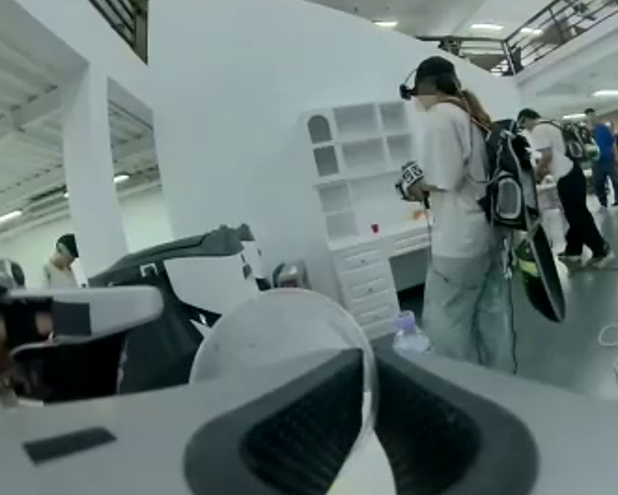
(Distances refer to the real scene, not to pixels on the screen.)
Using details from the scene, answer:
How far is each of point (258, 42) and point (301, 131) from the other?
1.027 meters

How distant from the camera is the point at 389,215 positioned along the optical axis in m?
2.358

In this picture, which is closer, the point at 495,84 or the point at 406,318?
the point at 406,318

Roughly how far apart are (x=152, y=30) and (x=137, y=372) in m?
2.941

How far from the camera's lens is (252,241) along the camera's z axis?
2.077 metres

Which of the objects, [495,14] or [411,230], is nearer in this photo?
[411,230]

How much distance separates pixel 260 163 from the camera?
2.319 metres

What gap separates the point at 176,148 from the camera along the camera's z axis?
2293 mm

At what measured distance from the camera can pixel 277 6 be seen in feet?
7.143

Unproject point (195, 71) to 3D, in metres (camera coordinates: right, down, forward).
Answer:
(-1.088, -1.522, 2.221)

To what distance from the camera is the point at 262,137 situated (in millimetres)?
2297

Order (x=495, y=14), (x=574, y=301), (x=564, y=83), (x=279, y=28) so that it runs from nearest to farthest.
1. (x=574, y=301)
2. (x=279, y=28)
3. (x=564, y=83)
4. (x=495, y=14)

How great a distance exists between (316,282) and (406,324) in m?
2.034

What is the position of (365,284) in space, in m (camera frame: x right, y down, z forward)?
(0.390, 0.270, 1.967)

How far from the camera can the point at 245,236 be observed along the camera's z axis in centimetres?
202.4

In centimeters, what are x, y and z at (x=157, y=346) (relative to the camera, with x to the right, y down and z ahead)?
(-52.4, 34.3, 93.9)

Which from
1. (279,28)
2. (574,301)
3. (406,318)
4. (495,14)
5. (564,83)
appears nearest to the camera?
(406,318)

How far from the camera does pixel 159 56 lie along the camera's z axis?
219.3cm

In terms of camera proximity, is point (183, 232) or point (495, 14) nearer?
point (183, 232)

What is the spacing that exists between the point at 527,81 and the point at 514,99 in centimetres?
192.7

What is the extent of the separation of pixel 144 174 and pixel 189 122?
2507 mm

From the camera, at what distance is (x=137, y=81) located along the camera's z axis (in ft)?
6.537

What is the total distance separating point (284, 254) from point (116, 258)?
1244 millimetres
